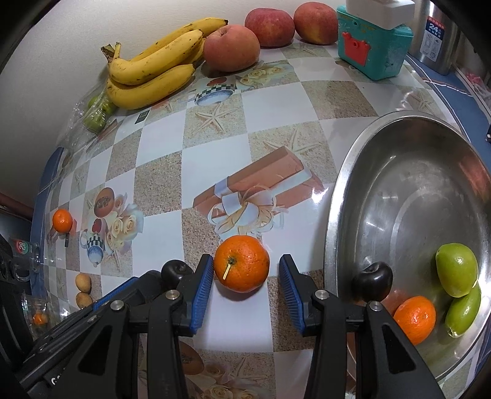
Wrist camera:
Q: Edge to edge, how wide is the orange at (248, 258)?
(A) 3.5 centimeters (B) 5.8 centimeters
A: A
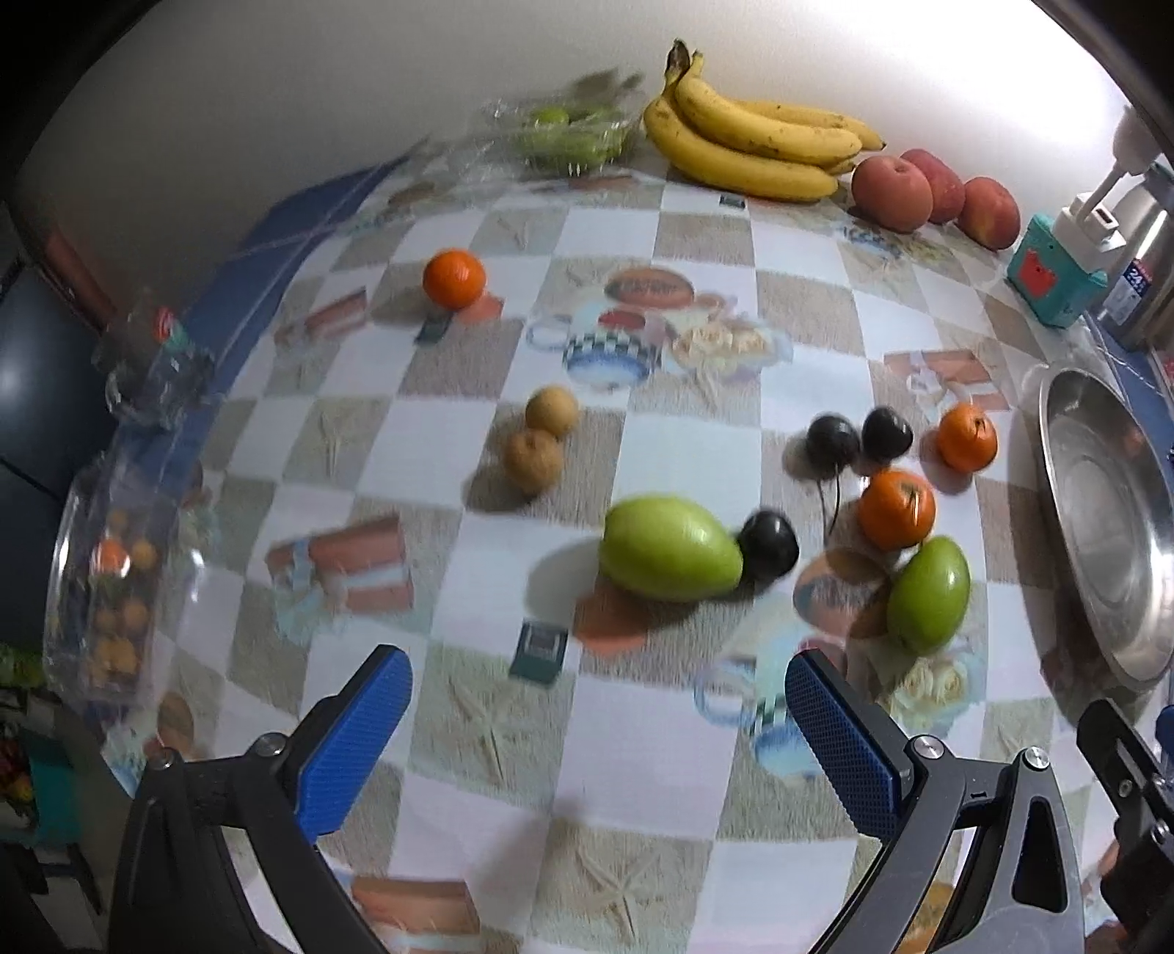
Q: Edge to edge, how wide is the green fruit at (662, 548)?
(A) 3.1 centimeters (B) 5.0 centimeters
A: B
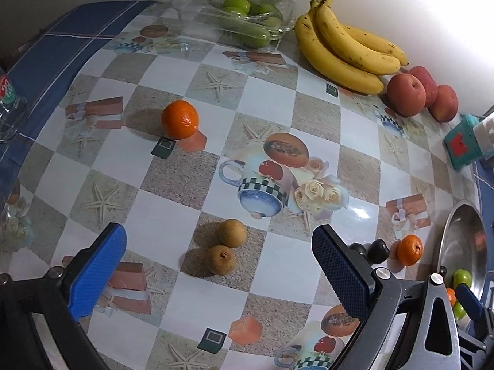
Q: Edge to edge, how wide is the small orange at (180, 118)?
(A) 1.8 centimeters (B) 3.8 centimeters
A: B
